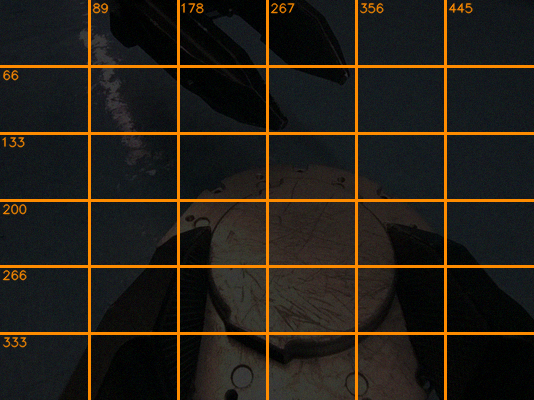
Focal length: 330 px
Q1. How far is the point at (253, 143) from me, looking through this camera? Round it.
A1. Around 19 cm.

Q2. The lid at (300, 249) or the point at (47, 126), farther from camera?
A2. The point at (47, 126).

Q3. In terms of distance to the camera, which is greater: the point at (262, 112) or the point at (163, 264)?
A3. The point at (262, 112).

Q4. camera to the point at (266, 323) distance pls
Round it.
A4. Around 8 cm.

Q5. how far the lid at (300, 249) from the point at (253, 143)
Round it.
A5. Around 11 cm.

